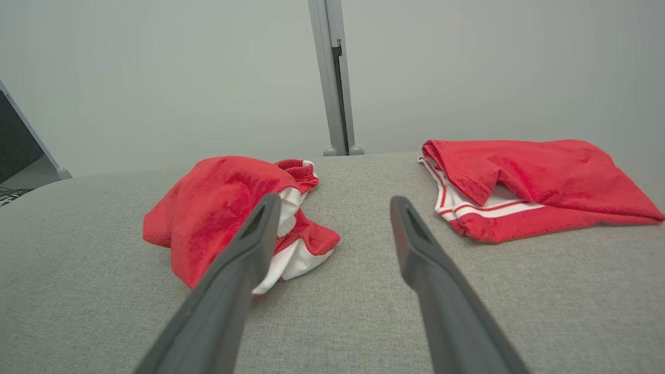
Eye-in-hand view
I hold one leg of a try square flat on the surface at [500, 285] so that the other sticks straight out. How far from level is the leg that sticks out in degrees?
Around 90°.

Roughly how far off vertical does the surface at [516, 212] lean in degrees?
Around 82°.

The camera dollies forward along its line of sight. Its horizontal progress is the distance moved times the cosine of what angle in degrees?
Around 34°.

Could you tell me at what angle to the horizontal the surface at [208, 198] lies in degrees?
Around 14°.

